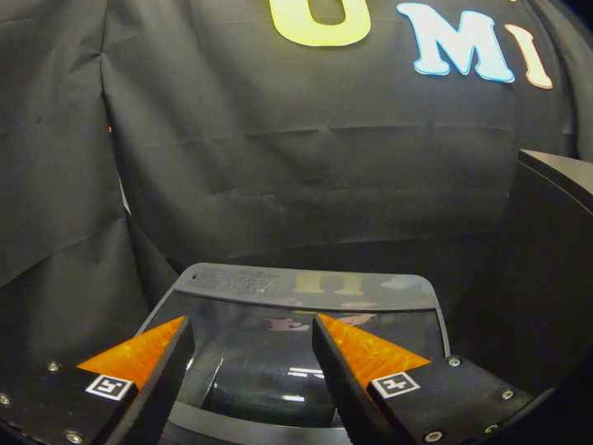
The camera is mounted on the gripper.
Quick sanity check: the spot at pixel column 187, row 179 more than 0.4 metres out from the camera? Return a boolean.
true

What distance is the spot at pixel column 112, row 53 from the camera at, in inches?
around 17.6 inches

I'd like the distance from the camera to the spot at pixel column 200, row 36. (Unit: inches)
around 20.1 inches

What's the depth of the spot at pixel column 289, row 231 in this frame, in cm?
around 75.6 centimetres

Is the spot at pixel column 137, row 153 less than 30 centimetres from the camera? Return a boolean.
false

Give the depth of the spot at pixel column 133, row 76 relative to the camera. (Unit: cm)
around 49.6 centimetres

